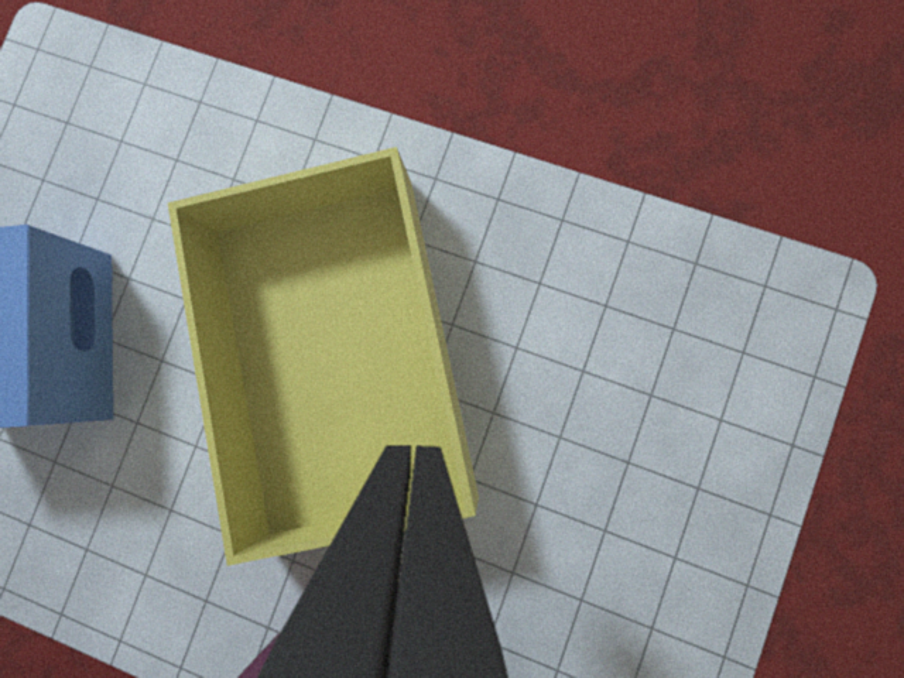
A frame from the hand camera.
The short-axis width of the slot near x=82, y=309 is 14 millimetres.
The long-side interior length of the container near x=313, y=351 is 129 millimetres.
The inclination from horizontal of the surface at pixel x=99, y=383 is 90°.
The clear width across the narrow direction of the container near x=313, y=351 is 83 millimetres.
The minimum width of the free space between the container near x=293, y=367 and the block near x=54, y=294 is 47 millimetres.
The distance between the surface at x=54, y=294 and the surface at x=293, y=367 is 92 millimetres.
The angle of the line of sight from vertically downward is 7°.
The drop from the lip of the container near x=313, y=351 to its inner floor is 32 millimetres.
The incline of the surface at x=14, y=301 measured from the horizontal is 0°.
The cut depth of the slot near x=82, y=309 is 9 millimetres.
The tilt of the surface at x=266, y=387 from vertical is 90°.
